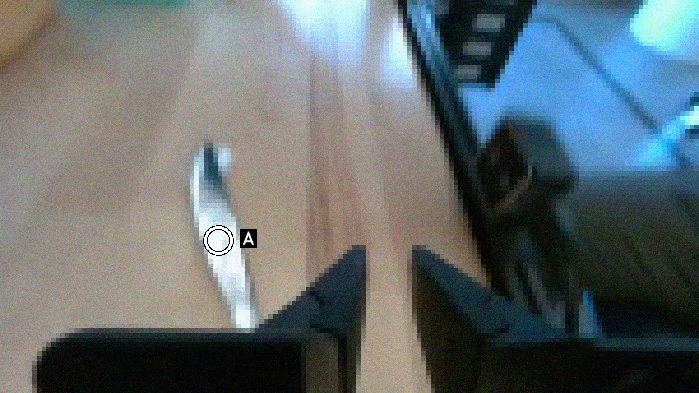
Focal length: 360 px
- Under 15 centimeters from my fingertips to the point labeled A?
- yes
